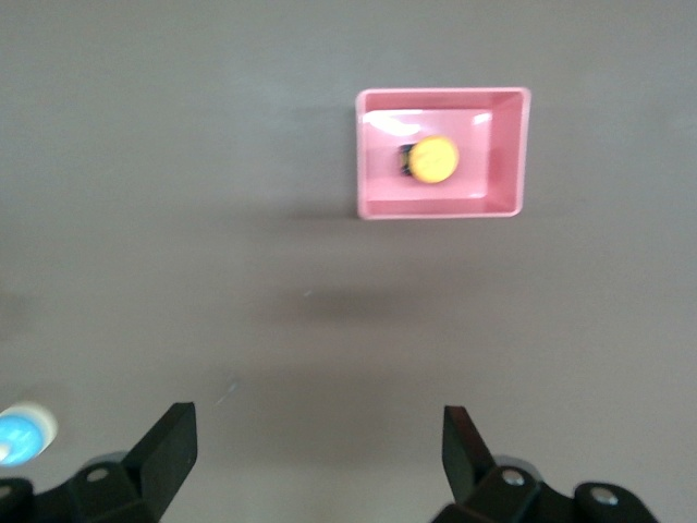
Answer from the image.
> What is the vertical displacement of the yellow button from the gripper axis in the end effector's frame?
12.6 cm up
> sideways and vertical correction to aim the gripper at the pink bin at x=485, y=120?
14.9 cm right, 17.3 cm up
> What's the sideways correction so the jaws line up with the yellow button?
8.2 cm right
